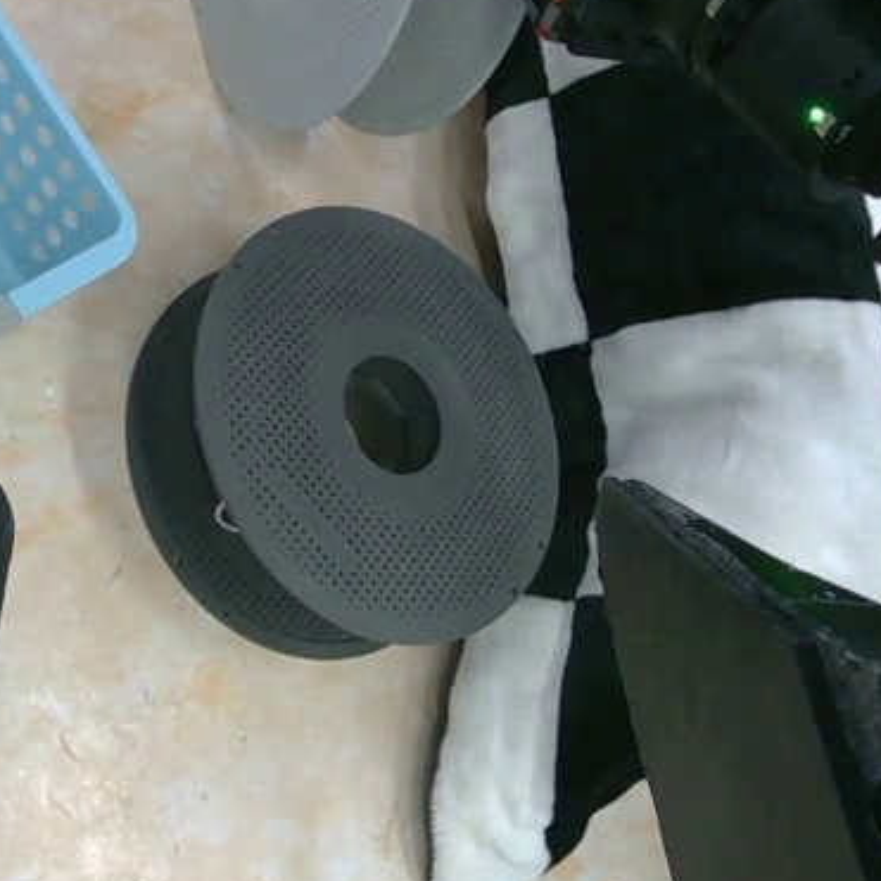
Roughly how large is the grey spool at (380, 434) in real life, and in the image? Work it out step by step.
Physical size: about 19.6 cm
Edges: (266, 228), (486, 625)
Size in pixels = sqrt((486 - 266)^2 + (625 - 228)^2) = 454 px
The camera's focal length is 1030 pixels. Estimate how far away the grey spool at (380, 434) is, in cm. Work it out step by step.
Depth = focal length * physical size / size in pixels = 1030 * 19.6 / 454 = 44.5 cm
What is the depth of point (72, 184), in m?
0.399
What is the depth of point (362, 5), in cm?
44.4
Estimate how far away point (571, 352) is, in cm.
53.7
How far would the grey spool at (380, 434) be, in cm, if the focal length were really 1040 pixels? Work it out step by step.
Depth = focal length * physical size / size in pixels = 1040 * 19.6 / 454 = 44.9 cm
